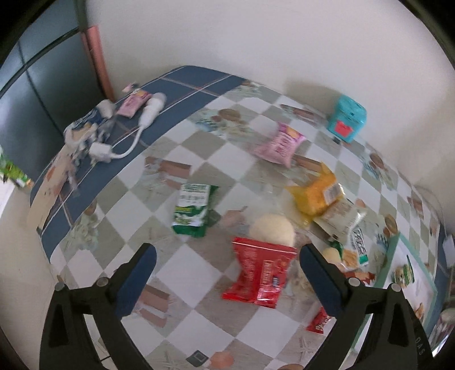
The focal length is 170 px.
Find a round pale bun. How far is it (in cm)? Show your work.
Location: (273, 230)
Edge pixels: (250, 224), (295, 232)
Size in the image = √((295 − 250)² + (232 − 224)²) = 46 px
Real size ≈ 5.7 cm
Distance from the camera = focal length × real size / size in the image = 170 × 5.7 / 46 = 21.1 cm
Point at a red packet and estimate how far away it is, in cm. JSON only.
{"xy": [260, 275], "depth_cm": 17.2}
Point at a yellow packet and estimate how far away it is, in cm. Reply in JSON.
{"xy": [316, 193], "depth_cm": 22.3}
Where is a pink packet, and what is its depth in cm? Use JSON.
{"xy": [280, 144], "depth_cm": 27.1}
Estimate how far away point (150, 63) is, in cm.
61.3
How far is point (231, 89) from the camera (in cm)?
41.6
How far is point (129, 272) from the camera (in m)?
0.072
